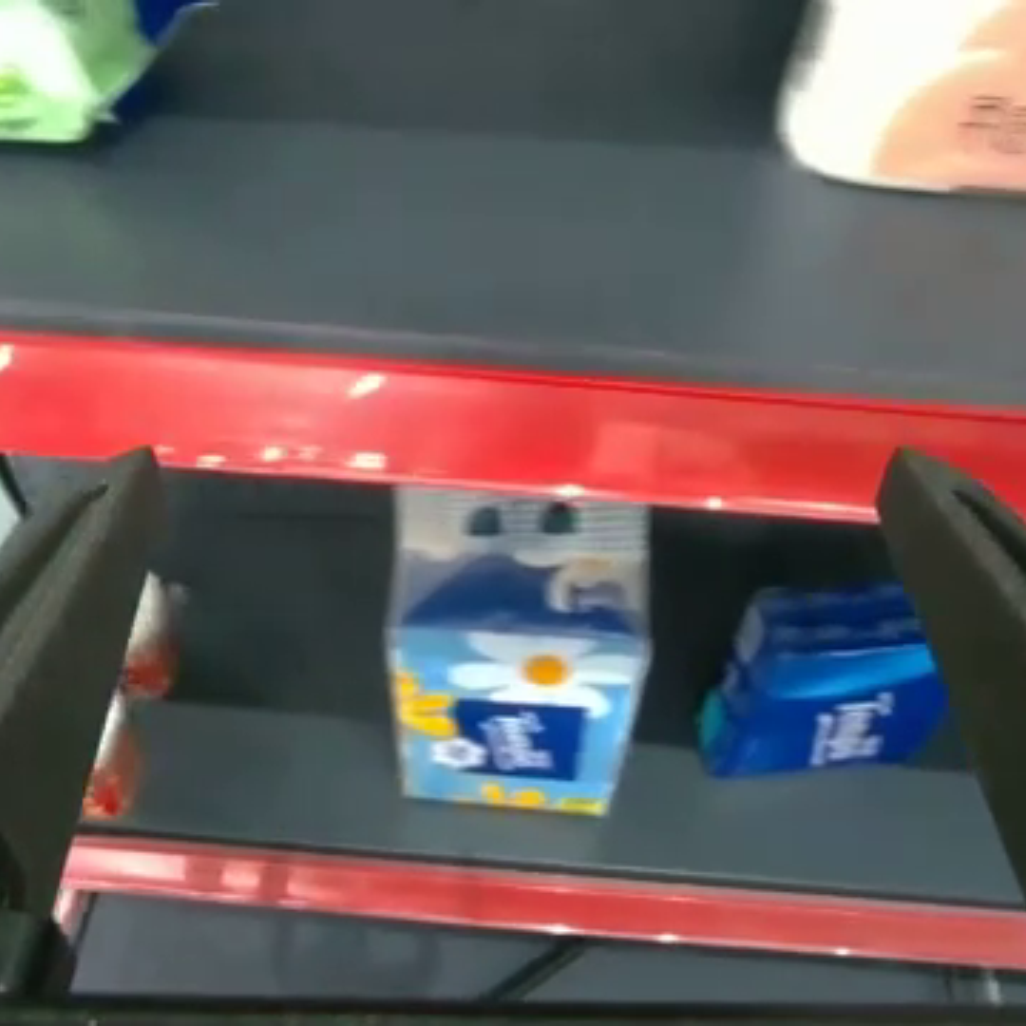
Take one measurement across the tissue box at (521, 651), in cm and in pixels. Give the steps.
True size: about 13.5 cm
Edges: (391, 644), (647, 659)
Size in the image = sqrt((647 - 391)^2 + (659 - 644)^2) = 256 px
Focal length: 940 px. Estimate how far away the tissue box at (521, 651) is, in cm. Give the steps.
Distance = focal length * true size / size in the image = 940 * 13.5 / 256 = 49.6 cm
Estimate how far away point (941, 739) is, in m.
0.675
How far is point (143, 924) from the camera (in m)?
0.978
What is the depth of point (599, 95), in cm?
41.7
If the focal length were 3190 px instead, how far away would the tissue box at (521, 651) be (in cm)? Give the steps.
Distance = focal length * true size / size in the image = 3190 * 13.5 / 256 = 168.2 cm
